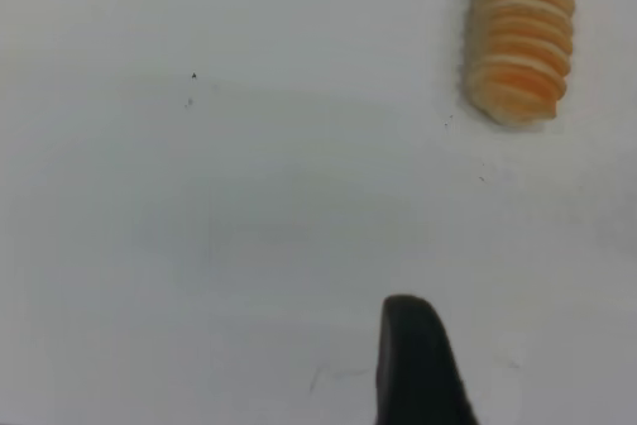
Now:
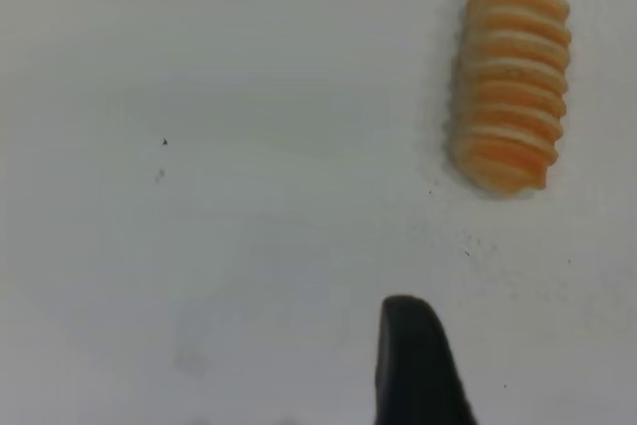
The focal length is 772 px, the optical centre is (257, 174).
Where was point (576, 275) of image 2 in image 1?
[588, 198]
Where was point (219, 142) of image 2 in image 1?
[245, 78]
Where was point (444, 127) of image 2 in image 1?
[458, 68]
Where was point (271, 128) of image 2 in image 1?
[294, 67]
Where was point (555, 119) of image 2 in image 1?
[564, 54]
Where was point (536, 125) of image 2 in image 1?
[546, 56]
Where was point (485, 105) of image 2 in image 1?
[498, 38]
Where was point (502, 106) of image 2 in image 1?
[513, 38]
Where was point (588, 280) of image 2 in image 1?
[599, 203]
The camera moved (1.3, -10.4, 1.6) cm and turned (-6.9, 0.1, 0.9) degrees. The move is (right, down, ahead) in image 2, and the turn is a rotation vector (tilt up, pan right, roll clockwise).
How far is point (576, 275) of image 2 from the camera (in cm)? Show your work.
In image 1: (588, 198)
Lens distortion: small
With the camera's turn undone = (588, 198) rotated by (6.9, -0.1, -0.9) degrees = (587, 100)
Disparity in y = 100 - 275 = -175 px
Pixels from centre = 100 - 174 = -74 px
Depth = (focal length * move down - pixels from centre * move ahead) / disparity = (772 * (-10.4) - (-74) * 1.6) / (-175) = (-8028.8 - (-118.4)) / (-175) = -7910.4 / (-175) = 45.2 cm
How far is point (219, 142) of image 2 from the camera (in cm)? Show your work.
In image 1: (245, 78)
Lens distortion: small
With the camera's turn undone = (245, 78) rotated by (6.9, -0.1, -0.9) degrees = (241, -18)
Disparity in y = -18 - 142 = -160 px
Pixels from centre = -18 - 174 = -192 px
Depth = (focal length * move down - pixels from centre * move ahead) / disparity = (772 * (-10.4) - (-192) * 1.6) / (-160) = (-8028.8 - (-307.2)) / (-160) = -7721.6 / (-160) = 48.3 cm
